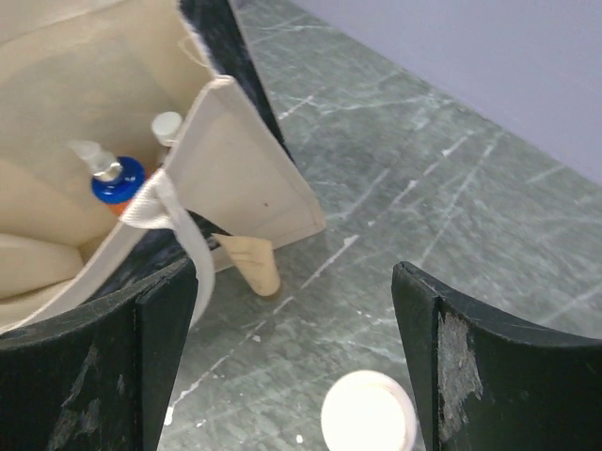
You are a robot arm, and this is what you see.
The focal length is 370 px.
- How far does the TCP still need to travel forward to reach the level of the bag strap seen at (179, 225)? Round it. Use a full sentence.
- The bag strap seen at (179, 225) lies ahead of the gripper tips, along the gripper axis, by 6 centimetres.
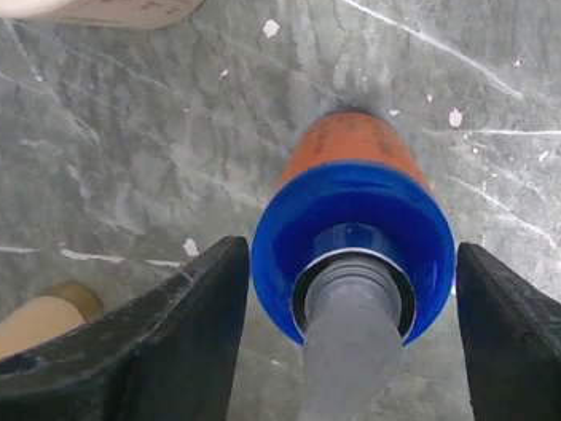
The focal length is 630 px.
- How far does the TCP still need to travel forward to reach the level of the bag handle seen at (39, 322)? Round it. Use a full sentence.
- The bag handle seen at (39, 322) lies ahead of the gripper tips, along the gripper axis, by 4 centimetres.
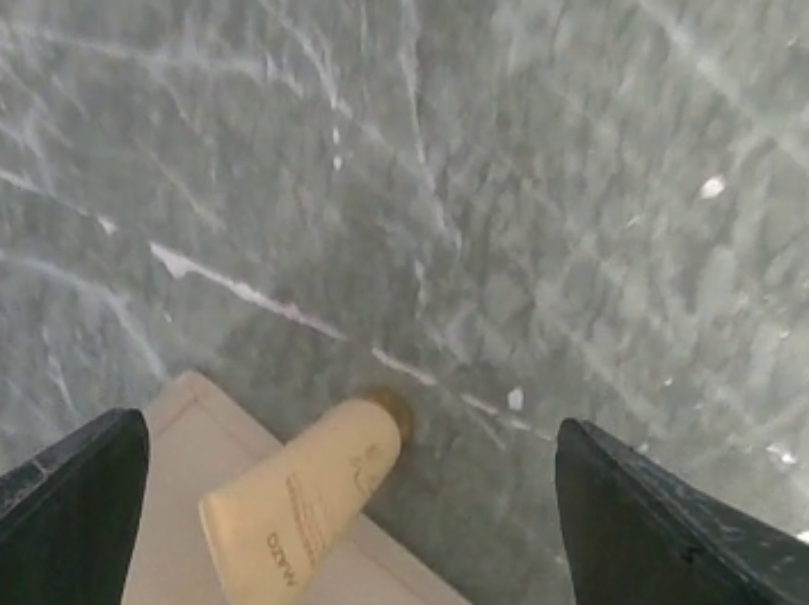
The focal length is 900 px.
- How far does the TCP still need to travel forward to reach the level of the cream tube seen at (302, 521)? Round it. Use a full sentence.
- The cream tube seen at (302, 521) lies ahead of the gripper tips, along the gripper axis, by 6 centimetres.
